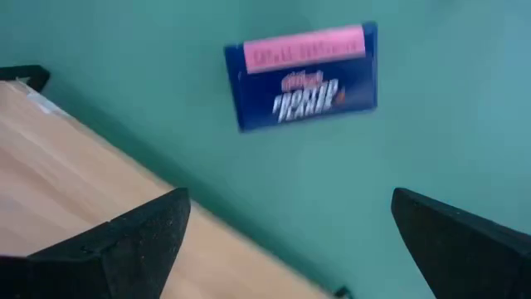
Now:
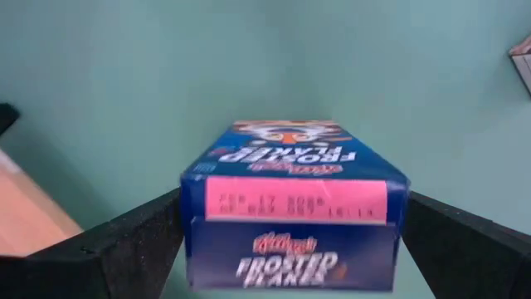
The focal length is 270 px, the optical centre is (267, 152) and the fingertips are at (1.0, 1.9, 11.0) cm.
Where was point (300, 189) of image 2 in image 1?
[306, 39]
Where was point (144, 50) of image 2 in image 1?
out of view
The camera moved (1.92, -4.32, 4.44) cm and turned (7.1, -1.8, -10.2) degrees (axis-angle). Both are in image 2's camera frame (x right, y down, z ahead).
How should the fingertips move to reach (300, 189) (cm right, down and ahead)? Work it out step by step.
In image 1: (306, 39)
Lens distortion: small
Without the rotation = (306, 39) rotated by (-7.1, 1.8, 10.2) degrees = (329, 85)
Shift in y = 85 − 189 = -104 px
Pixels from centre = 85 − 152 = -67 px
Depth = (focal length × move down − pixels from centre × move ahead) / shift = (270 × (-4.32) − (-67) × 4.44) / (-104) = (-1166.4 − (-297.48)) / (-104) = -868.92 / (-104) = 8.4 cm
Right of the camera = (x − centre x) × depth / focal length = (300 − 267) × 8.4 / 270 = 1.0 cm
Down from the camera = (y − centre y) × depth / focal length = (189 − 152) × 8.4 / 270 = 1.2 cm
Offset = (right, down, depth) − fingertips = (1.0, 1.2, 8.4) − (1.0, 1.9, 11.0) = (0.0, -0.7, -2.6) cm
Would closing now pinch that exact spot? maybe
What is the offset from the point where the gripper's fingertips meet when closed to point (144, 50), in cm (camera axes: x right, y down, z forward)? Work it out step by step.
In image 1: out of view, so can't triangulate
Depth by eye ≈ 19.6 cm
Right of the camera = (x − centre x) × depth / focal length = (144 − 267) × 19.6 / 270 = -8.9 cm
Down from the camera = (y − centre y) × depth / focal length = (50 − 152) × 19.6 / 270 = -7.4 cm
Offset = (right, down, depth) − fingertips = (-8.9, -7.4, 19.6) − (1.0, 1.9, 11.0) = (-9.9, -9.3, 8.6) cm
Would closing now pinch that exact spot? no
